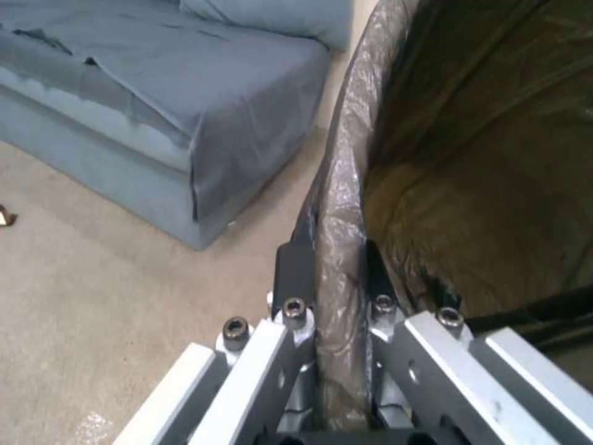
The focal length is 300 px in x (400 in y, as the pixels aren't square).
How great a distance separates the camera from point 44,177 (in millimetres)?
877

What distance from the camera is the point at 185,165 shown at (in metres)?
0.60

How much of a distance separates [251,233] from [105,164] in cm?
39.9

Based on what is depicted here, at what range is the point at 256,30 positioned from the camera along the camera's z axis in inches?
42.50

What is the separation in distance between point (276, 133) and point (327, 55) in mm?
424

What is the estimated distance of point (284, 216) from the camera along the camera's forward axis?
2.975ft

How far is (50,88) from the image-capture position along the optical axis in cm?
72.8

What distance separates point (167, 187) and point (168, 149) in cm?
11.4

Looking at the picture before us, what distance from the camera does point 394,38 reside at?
0.13m

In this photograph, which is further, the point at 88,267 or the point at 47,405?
the point at 88,267

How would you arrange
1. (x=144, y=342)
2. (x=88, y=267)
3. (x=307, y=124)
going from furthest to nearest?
(x=307, y=124) > (x=88, y=267) > (x=144, y=342)

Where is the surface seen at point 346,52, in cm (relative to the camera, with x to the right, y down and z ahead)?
(19.2, -50.2, 117.6)

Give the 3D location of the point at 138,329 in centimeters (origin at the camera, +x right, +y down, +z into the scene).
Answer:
(-31.2, 15.2, 59.9)

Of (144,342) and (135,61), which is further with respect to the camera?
(135,61)

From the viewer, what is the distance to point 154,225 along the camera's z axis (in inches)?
31.99

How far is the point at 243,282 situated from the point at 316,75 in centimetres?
61.5

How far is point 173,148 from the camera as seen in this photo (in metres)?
0.60

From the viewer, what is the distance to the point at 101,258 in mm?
709

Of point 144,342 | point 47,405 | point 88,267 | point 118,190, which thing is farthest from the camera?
point 118,190

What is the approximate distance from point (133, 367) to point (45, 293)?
25.1cm

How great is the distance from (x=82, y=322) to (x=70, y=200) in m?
0.36

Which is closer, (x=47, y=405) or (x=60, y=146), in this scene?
(x=47, y=405)

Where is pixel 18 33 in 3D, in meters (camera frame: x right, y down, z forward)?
(-0.671, -0.350, 0.732)
